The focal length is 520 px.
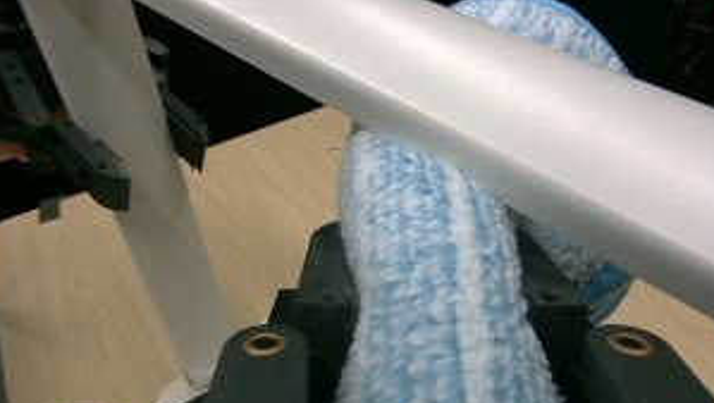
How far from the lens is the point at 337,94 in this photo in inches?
4.13

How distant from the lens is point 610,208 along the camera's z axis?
7.3 centimetres

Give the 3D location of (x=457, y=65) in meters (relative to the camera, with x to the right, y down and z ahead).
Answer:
(0.020, -0.026, 0.102)

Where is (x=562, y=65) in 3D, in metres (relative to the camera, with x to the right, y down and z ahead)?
(0.033, -0.022, 0.083)

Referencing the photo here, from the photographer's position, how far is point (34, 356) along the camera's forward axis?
409 millimetres

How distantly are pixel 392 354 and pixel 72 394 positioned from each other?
1.297 ft

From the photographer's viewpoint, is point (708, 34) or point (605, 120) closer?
point (605, 120)

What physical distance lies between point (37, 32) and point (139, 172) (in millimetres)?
70

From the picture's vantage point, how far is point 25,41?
0.245m

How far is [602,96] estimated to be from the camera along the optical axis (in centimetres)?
7.7

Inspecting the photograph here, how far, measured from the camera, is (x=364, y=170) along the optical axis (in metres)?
0.091

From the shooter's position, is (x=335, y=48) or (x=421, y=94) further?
(x=335, y=48)

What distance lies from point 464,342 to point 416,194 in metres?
0.026

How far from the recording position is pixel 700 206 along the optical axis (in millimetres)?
79

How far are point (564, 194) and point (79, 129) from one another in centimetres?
21.6

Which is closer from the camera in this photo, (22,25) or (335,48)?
(335,48)

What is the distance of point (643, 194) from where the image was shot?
81 millimetres
